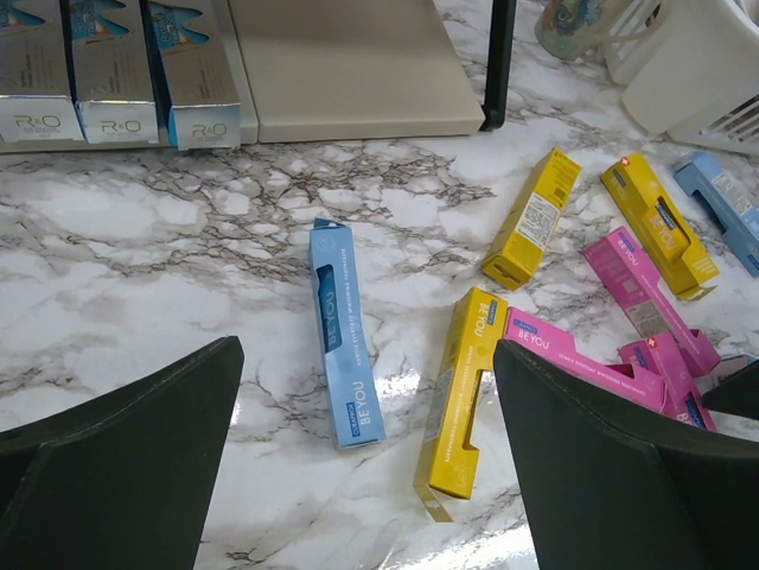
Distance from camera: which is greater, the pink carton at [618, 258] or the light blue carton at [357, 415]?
the pink carton
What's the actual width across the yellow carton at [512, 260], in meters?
0.044 m
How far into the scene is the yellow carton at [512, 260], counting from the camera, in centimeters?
40.9 cm
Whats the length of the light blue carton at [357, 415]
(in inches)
6.6 in
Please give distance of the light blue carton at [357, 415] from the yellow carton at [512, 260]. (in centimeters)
19.7 cm
